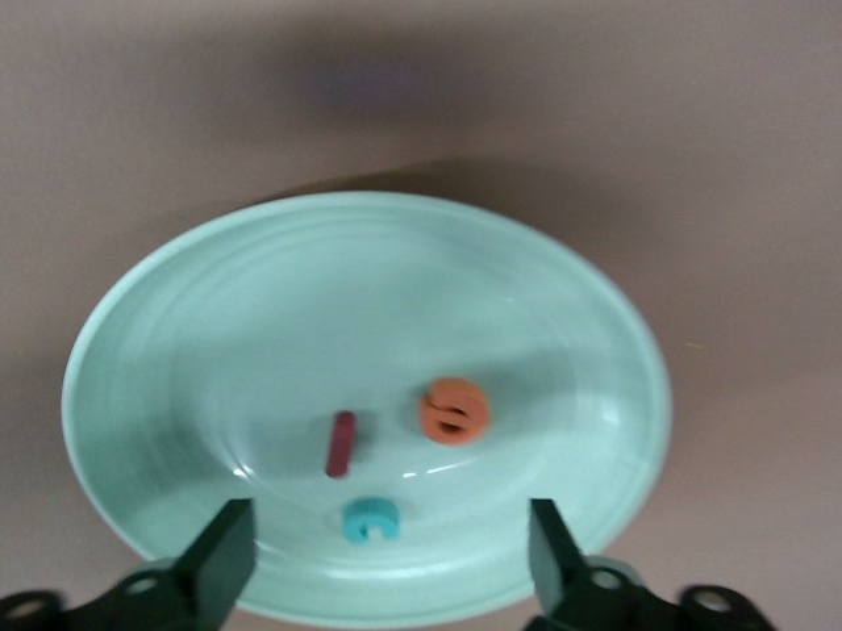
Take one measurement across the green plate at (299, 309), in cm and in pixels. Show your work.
True size ≈ 18.9 cm
Opposite edges: (63, 410), (668, 410)
Size in pixels = 668 - 63 = 605 px
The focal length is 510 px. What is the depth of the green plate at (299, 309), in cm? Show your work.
Depth = focal length × true size / size in pixels = 510 × 18.9 / 605 = 15.9 cm
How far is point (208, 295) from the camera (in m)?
0.15
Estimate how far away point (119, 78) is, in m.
0.13
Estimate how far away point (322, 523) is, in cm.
21.7
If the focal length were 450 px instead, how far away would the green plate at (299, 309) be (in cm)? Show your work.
Depth = focal length × true size / size in pixels = 450 × 18.9 / 605 = 14.1 cm
